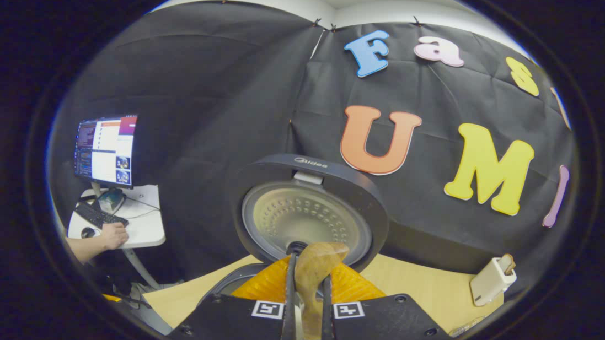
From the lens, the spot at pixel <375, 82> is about 72.0 cm away.
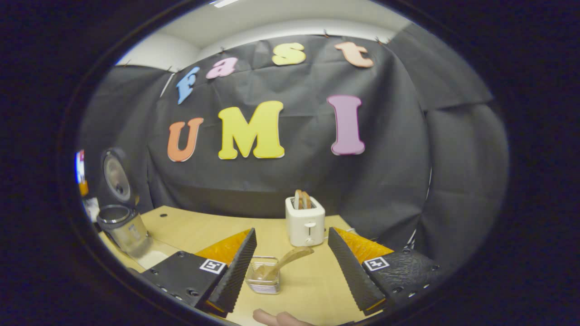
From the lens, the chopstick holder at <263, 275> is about 24.0 cm away.
